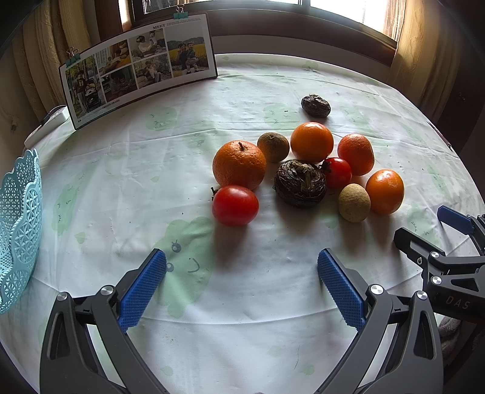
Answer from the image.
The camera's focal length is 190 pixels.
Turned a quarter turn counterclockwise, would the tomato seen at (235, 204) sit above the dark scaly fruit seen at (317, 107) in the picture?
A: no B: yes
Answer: A
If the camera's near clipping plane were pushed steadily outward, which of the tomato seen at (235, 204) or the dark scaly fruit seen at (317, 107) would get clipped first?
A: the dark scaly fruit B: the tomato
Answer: B
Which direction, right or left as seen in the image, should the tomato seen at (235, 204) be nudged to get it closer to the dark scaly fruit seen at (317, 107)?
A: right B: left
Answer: A
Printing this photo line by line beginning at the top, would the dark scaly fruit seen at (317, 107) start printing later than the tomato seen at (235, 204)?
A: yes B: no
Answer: B
